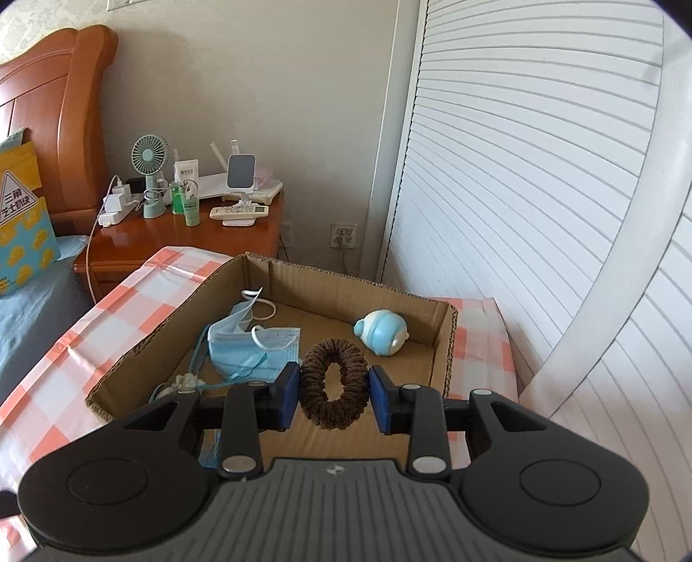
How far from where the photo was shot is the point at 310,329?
36.7 centimetres

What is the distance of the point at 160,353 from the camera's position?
0.270m

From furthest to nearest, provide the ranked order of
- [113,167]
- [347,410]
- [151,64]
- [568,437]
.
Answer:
[113,167]
[151,64]
[347,410]
[568,437]

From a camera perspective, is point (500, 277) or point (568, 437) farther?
point (500, 277)

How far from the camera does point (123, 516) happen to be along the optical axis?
0.035 m

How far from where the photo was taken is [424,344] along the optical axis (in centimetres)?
36.0

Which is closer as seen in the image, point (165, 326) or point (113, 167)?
point (165, 326)

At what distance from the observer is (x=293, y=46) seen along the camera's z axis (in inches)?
26.62

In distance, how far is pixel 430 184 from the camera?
27.26 inches

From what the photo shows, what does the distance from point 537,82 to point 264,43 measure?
2.343ft

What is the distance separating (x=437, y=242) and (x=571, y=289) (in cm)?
38.9

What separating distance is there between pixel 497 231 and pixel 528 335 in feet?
0.556

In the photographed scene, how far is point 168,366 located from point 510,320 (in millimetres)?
437

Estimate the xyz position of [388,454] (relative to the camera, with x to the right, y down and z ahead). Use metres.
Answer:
(0.045, 0.134, 0.248)

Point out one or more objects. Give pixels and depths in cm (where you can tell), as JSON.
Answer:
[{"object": "small fan", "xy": [149, 158], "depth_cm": 64.7}, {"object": "brown scrunchie", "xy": [334, 384]}, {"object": "cardboard box", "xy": [446, 346], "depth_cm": 29.1}, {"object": "light blue round toy", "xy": [382, 332], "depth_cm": 31.8}, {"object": "wooden nightstand", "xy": [182, 236], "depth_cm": 65.2}]

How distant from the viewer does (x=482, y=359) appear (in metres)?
0.357

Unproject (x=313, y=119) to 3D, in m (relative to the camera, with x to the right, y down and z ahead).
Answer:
(-0.064, -0.505, 0.821)

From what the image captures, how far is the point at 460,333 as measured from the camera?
390mm
